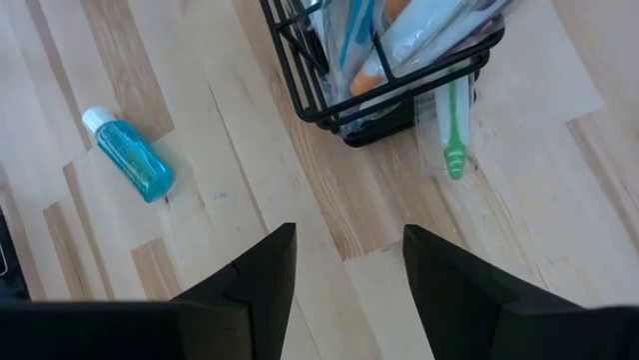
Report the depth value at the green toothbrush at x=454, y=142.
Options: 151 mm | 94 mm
151 mm
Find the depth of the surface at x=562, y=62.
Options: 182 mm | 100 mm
182 mm
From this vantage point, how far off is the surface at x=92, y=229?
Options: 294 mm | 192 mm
294 mm
